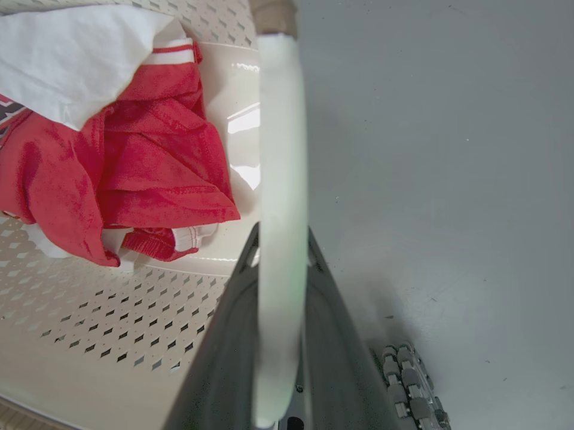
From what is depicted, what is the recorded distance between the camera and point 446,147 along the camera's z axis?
42.9 cm

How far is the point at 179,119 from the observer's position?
257 millimetres

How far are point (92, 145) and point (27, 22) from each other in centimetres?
8.9

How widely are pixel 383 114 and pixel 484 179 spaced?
0.17 meters

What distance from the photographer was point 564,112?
39.1cm

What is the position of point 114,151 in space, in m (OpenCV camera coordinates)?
(-0.148, -0.054, 0.245)

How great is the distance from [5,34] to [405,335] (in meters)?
0.59

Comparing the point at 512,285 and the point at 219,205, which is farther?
the point at 512,285

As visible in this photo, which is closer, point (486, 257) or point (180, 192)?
point (180, 192)

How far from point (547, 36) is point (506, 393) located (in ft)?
1.76

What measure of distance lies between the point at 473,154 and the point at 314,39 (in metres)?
0.28

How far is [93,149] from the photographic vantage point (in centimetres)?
21.7

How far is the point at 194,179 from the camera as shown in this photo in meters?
0.25

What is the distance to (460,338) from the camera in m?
0.48

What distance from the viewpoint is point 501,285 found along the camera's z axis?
1.477 feet

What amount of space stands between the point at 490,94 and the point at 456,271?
0.26 metres

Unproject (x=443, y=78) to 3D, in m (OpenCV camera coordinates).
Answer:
(0.212, -0.186, 0.402)

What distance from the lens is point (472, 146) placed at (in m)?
0.42

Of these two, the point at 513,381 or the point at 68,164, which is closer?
the point at 68,164

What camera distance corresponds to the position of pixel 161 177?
0.25 m

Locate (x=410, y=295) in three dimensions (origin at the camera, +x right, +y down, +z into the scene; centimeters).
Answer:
(19.8, 13.0, 48.3)
